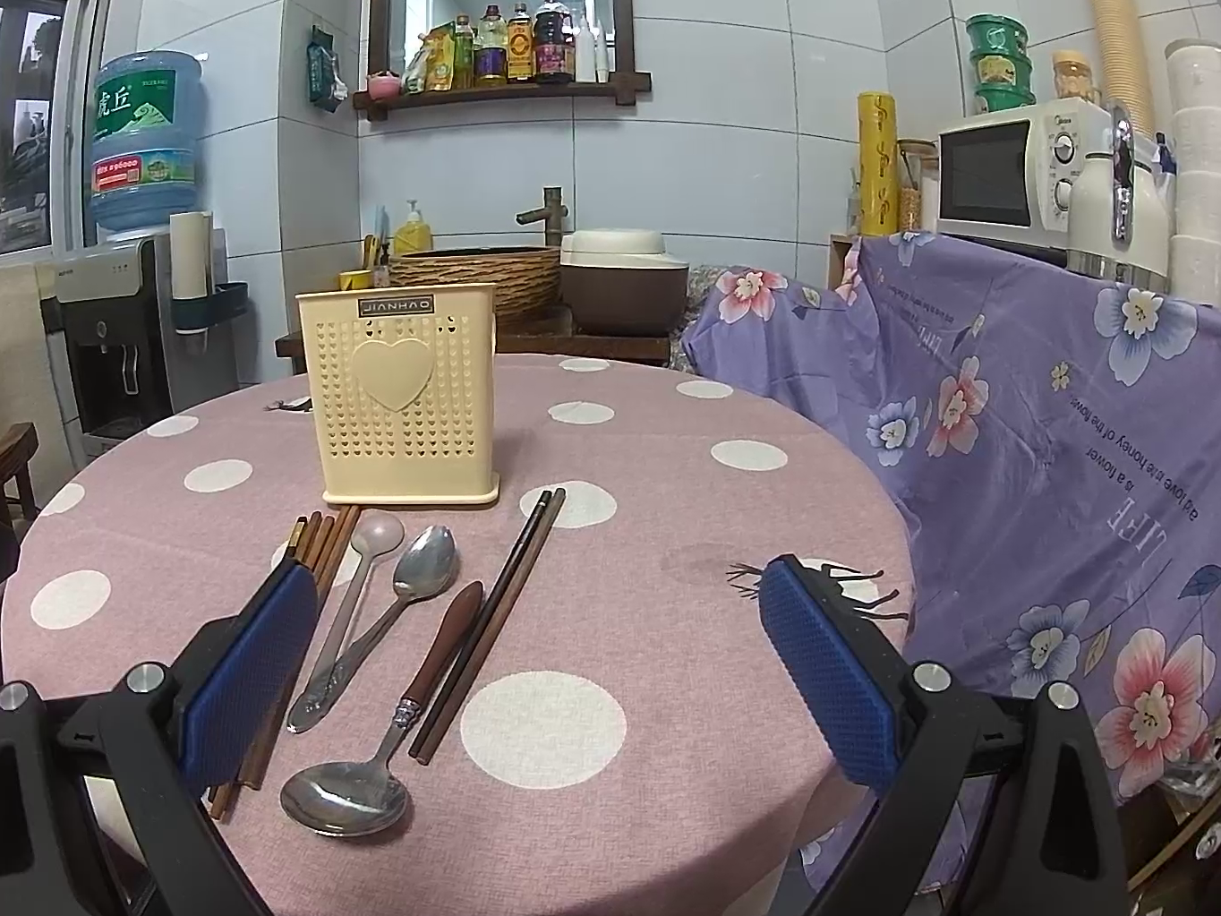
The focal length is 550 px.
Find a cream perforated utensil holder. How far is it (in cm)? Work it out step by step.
Location: (398, 362)
Edges: (396, 288), (400, 504)
Apparent size = sqrt((400 - 396)**2 + (504 - 288)**2) = 216 px
Physical size ~ 15.5 cm
Distance from the camera = focal length * physical size / apparent size = 550 * 15.5 / 216 = 39.5 cm
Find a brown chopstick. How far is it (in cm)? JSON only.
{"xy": [433, 729], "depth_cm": 20.5}
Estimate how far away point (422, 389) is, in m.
0.374
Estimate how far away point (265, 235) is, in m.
1.055
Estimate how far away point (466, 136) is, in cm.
131.8
